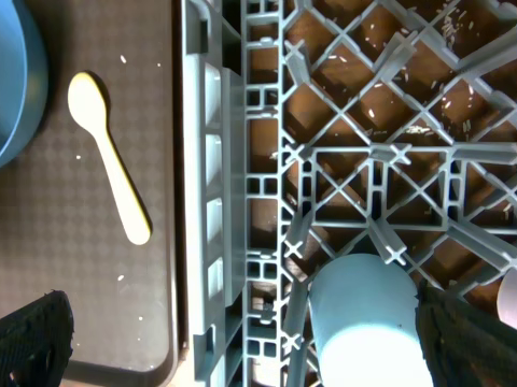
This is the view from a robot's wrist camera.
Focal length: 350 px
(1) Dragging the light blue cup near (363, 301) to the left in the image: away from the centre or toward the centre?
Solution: toward the centre
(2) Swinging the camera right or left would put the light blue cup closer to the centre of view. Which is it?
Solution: right
